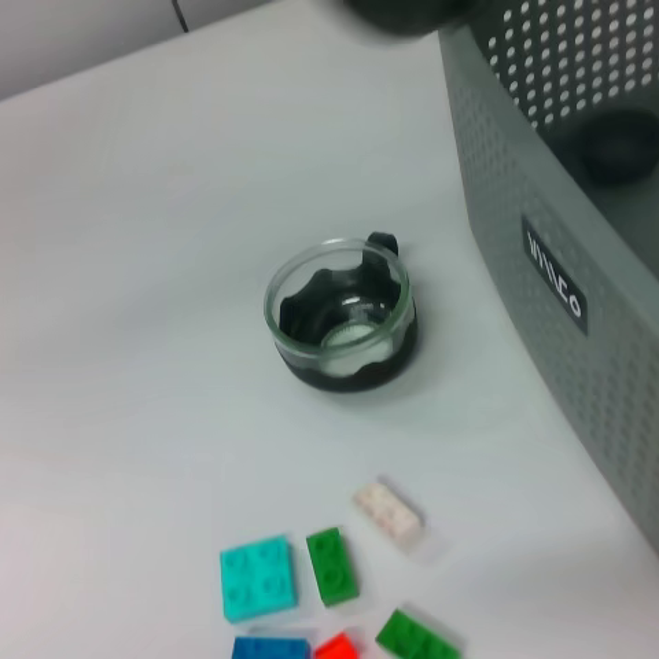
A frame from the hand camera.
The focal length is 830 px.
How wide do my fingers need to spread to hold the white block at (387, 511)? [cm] 1.6
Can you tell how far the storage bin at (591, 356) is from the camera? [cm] 31.5
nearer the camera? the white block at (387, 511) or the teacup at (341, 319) white block
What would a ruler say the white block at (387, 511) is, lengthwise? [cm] 3.6
